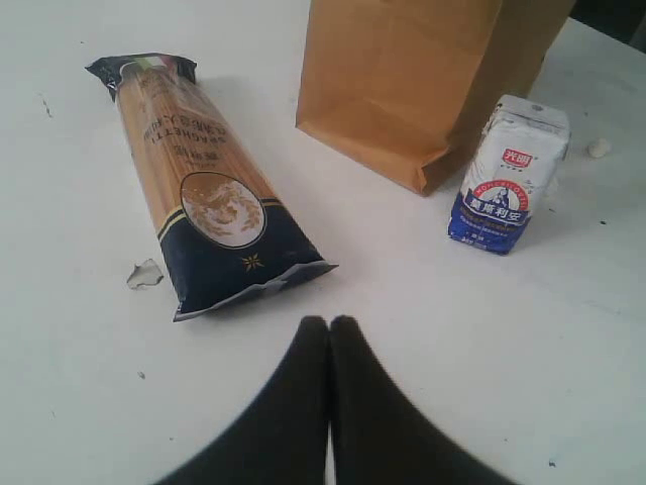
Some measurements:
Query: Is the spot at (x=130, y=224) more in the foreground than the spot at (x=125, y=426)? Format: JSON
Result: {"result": false}
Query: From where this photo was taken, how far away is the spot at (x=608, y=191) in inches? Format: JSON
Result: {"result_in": 17.6}
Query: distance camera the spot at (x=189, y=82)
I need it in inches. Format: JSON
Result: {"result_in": 17.7}
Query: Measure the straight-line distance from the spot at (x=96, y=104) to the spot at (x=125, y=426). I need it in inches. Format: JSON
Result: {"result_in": 11.9}
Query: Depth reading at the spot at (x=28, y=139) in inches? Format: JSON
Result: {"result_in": 15.4}
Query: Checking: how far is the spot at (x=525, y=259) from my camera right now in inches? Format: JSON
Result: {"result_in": 14.4}
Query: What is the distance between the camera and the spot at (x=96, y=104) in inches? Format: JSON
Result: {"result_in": 17.3}
